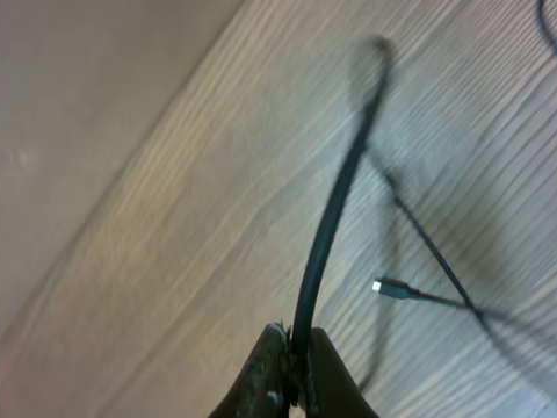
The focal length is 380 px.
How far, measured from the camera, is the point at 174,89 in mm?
406

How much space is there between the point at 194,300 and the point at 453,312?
256 mm

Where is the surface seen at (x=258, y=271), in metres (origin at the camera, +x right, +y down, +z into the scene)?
(-0.019, 0.062, 0.379)

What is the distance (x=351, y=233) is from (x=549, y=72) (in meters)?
0.209

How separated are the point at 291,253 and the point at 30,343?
36.7 cm

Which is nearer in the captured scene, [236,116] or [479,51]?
[479,51]

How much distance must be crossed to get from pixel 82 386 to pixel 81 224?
19.3cm

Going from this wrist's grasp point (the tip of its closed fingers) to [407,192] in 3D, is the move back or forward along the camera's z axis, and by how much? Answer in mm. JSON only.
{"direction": "forward", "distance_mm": 231}

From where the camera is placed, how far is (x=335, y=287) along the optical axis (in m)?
0.351

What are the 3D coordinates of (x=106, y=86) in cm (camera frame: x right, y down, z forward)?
(-15.3, -11.0, 34.6)

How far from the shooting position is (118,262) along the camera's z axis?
17.28 inches

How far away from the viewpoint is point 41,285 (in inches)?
18.88

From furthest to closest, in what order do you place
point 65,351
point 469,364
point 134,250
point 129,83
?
point 65,351, point 134,250, point 129,83, point 469,364

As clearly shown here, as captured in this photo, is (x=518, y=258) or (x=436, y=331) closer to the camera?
(x=518, y=258)

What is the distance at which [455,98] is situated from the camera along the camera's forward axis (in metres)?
0.310

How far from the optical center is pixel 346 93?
1.124 feet

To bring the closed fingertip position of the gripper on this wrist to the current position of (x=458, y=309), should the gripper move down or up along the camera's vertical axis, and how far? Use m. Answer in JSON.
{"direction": "down", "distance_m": 0.052}

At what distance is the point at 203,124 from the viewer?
15.56 inches

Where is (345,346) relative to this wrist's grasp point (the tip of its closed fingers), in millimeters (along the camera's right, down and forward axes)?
(57, 95, 255)

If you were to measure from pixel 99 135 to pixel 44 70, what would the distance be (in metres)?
0.092

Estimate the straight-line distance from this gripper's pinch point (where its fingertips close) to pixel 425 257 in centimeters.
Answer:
25.9

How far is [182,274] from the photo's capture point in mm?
410

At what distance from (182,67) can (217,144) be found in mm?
87

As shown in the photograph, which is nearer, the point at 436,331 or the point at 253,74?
the point at 436,331

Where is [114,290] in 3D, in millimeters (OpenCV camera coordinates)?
(-186, 93, 442)

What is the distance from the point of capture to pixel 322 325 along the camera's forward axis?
0.357m

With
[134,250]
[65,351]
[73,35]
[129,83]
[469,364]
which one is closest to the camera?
[73,35]
